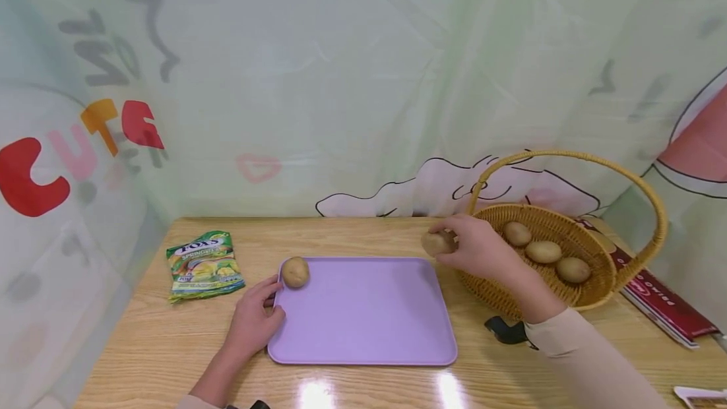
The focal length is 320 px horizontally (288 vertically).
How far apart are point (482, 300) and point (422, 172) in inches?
11.58

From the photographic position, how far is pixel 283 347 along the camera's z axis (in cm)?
50.5

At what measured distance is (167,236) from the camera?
2.157 feet

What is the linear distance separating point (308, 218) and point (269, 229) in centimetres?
9.4

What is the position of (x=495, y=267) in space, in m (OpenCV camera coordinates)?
(0.171, 0.091, 0.440)

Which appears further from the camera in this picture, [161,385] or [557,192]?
[557,192]

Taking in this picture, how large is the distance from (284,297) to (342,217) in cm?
25.7

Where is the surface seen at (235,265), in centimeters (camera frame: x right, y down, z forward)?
(-25.2, 13.4, 60.1)

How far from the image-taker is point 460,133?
0.583 metres

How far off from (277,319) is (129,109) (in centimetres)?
45.9

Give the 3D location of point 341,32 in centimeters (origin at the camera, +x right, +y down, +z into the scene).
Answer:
(-2.8, -23.8, 39.0)

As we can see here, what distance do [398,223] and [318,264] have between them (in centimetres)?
22.0

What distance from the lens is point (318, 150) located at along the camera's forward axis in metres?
0.551

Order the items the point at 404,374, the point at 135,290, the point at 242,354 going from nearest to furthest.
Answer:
the point at 242,354 → the point at 404,374 → the point at 135,290

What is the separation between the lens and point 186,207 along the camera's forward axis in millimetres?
644

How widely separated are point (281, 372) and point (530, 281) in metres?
0.386

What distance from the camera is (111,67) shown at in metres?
0.427

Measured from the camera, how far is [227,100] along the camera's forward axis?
44.6 cm

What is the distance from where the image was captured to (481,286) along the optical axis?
0.574 m

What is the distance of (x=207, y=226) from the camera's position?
70.0cm

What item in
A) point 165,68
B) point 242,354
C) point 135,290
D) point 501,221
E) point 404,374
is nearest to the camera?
point 165,68

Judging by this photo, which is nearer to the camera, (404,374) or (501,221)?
(404,374)

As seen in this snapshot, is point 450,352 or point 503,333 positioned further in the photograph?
point 450,352
